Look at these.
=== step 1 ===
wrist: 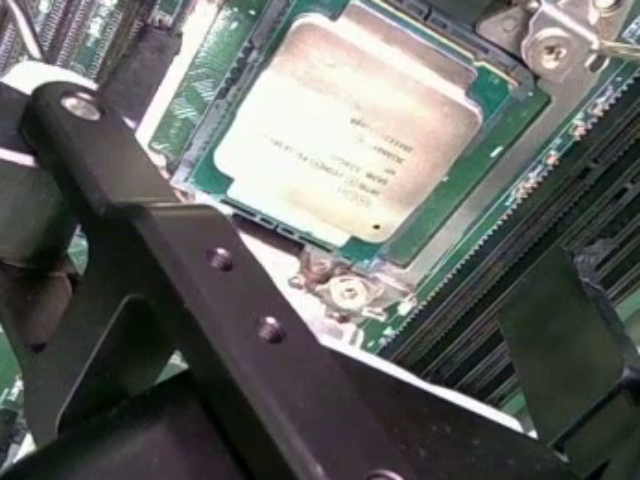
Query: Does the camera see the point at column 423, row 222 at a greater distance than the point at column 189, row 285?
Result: Yes
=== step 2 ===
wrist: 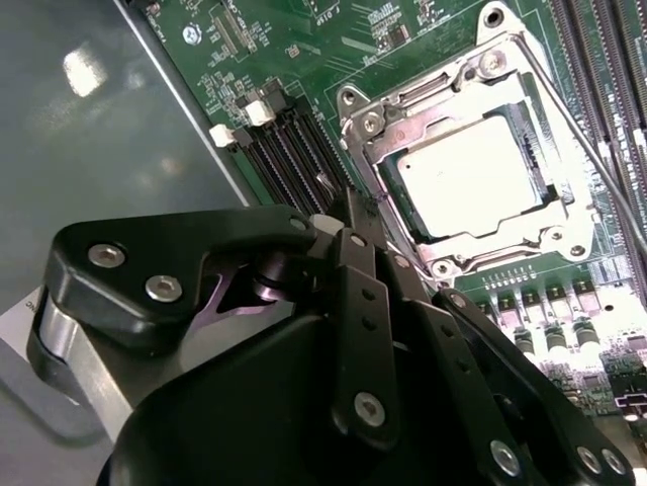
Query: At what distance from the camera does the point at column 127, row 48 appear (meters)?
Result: 0.157 meters from the camera.
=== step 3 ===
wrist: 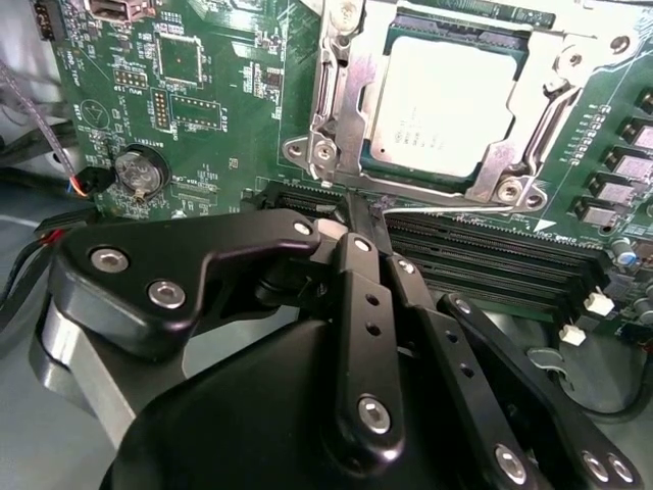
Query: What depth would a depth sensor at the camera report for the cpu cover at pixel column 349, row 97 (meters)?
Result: It's roughly 0.135 meters from the lens.
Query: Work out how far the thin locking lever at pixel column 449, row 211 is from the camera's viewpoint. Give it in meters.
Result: Approximately 0.160 meters.
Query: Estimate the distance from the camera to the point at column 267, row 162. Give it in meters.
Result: Somewhere near 0.164 meters.
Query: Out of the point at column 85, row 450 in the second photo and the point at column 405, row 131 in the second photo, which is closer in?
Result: The point at column 85, row 450 in the second photo is closest.
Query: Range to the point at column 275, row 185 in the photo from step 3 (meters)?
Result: It's roughly 0.167 meters from the lens.
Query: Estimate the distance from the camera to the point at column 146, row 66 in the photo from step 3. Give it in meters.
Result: Looks like 0.148 meters.
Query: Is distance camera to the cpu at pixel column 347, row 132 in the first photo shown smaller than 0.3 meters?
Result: Yes
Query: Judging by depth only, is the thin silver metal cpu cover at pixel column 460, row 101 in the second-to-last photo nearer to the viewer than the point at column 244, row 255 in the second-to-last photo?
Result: No
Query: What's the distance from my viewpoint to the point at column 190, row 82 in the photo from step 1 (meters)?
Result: Approximately 0.141 meters.
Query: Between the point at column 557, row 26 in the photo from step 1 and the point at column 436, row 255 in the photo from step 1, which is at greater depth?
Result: Probably the point at column 436, row 255 in the photo from step 1.
